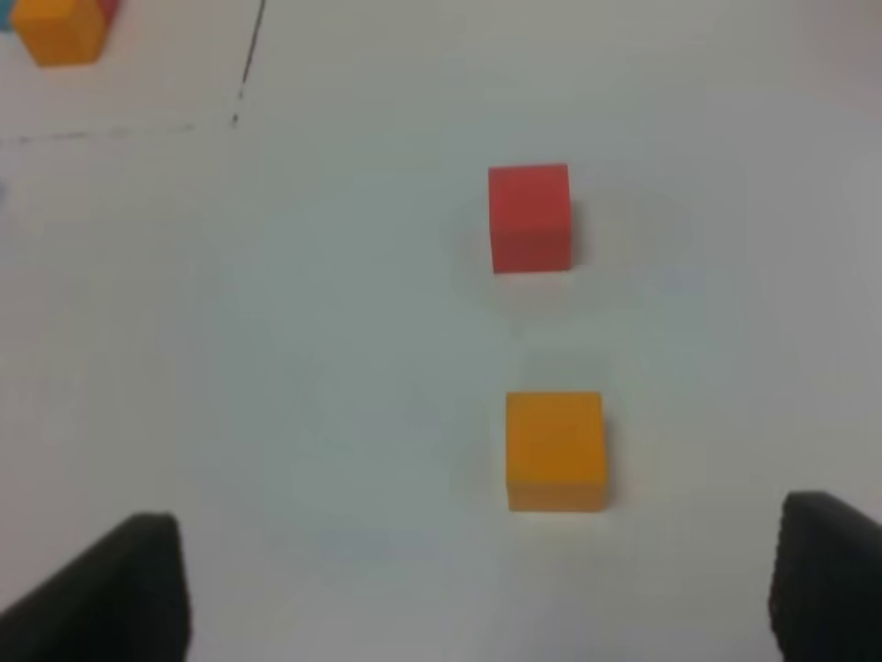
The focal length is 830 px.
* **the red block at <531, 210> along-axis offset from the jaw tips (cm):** 29
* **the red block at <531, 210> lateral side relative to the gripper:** right
